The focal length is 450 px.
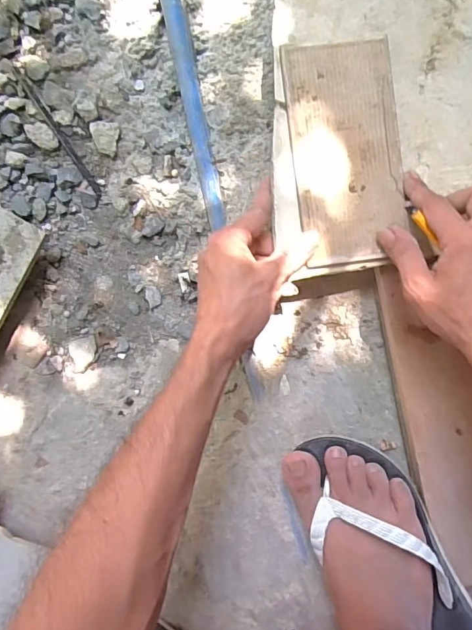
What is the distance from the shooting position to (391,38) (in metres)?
0.405

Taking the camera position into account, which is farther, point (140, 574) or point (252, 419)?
point (252, 419)

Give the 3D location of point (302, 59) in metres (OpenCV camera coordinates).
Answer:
(0.059, -0.227, 0.396)

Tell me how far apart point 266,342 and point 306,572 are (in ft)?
0.816

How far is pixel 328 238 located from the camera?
1.318 ft

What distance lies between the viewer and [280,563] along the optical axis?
0.479m

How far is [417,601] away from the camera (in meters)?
0.416

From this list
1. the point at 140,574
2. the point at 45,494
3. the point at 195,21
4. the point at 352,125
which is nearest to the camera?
the point at 140,574

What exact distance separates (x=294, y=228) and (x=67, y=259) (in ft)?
0.860

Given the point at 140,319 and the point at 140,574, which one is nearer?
the point at 140,574

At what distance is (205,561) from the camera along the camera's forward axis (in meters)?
0.491

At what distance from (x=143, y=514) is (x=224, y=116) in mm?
378

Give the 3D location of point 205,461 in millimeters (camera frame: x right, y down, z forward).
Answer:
(-33, 159, 484)

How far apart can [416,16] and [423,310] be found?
273mm

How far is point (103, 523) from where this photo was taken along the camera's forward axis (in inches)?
10.63

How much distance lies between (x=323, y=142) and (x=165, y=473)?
30.6 cm

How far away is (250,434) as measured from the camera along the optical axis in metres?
0.477

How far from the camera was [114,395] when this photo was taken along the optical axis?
1.621ft

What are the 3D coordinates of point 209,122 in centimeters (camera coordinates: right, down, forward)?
(-2.7, -19.8, 45.9)

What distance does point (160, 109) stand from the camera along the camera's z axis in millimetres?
480

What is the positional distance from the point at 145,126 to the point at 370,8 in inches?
9.69

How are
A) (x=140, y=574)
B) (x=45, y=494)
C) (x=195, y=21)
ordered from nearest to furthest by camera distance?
(x=140, y=574) → (x=195, y=21) → (x=45, y=494)
